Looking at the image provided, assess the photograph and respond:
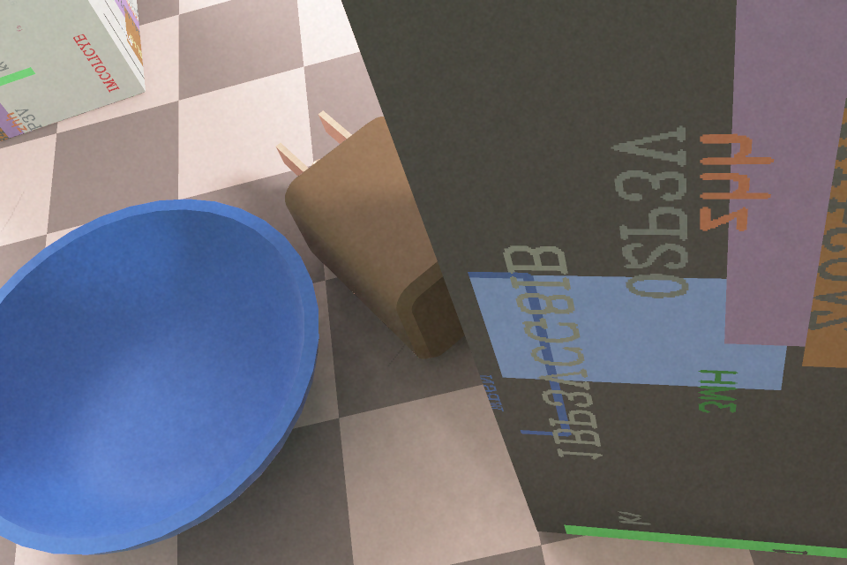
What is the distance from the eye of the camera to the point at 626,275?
11.8 centimetres

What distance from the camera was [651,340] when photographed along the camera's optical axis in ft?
0.424

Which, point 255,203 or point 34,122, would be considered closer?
point 255,203

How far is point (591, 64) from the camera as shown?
91 mm

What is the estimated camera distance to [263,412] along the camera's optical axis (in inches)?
8.63

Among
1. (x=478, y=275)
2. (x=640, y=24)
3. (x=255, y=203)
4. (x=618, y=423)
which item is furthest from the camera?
(x=255, y=203)

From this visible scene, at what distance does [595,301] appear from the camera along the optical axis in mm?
124

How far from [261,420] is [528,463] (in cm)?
7.1

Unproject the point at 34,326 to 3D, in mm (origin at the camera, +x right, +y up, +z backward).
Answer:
(-88, -10, -233)

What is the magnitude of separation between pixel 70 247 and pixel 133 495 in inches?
2.32

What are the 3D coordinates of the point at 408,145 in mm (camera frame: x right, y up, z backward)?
(-2, 14, -105)

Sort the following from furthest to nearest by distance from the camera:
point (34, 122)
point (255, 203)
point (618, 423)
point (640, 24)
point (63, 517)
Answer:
point (34, 122) > point (255, 203) > point (63, 517) > point (618, 423) > point (640, 24)

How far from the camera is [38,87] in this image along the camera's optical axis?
282mm

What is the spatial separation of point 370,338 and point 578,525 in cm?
6.5

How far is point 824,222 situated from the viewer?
0.104 metres

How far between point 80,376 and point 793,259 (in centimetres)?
17.4

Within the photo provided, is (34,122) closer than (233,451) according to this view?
No

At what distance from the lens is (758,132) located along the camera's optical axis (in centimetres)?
9.5

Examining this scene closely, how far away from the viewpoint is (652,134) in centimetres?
9.7

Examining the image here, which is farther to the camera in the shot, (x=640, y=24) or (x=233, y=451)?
(x=233, y=451)

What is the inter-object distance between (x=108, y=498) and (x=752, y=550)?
129mm

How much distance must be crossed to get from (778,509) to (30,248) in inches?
7.68

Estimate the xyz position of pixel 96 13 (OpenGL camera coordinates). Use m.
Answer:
(-0.085, 0.070, -0.268)
